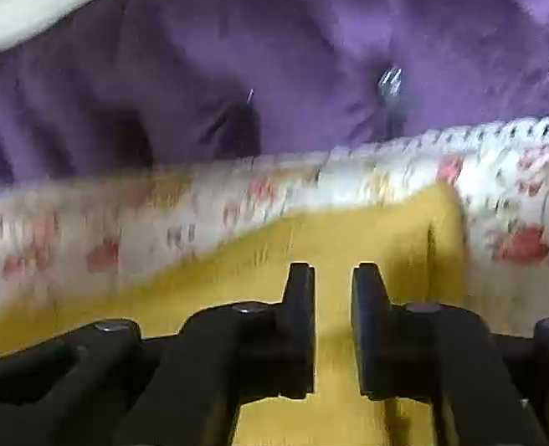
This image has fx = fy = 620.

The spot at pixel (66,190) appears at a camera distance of 17.8 inches.
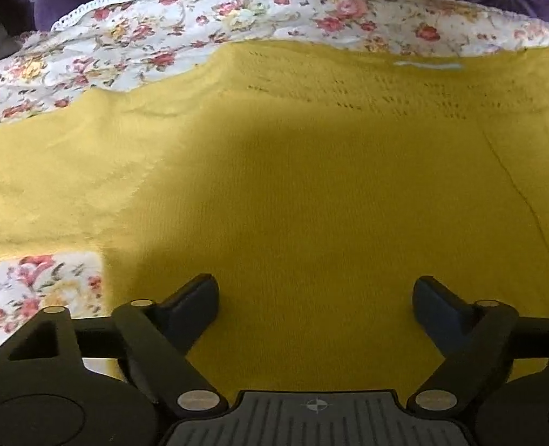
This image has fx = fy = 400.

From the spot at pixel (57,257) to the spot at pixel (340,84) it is 7.8 inches.
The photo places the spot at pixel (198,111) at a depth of 9.4 inches.
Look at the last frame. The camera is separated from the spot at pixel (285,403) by 2.5 inches.
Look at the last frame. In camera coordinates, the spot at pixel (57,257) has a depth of 7.2 inches.
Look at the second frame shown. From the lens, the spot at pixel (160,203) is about 7.7 inches away.
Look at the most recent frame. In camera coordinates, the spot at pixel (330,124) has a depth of 8.8 inches.
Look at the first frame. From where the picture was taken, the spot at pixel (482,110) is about 11.2 inches away.
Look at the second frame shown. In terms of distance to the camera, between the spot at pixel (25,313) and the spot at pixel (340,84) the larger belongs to the spot at pixel (340,84).
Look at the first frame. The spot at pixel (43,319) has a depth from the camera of 13.5 inches.
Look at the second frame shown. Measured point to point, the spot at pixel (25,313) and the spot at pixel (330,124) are 7.5 inches apart.
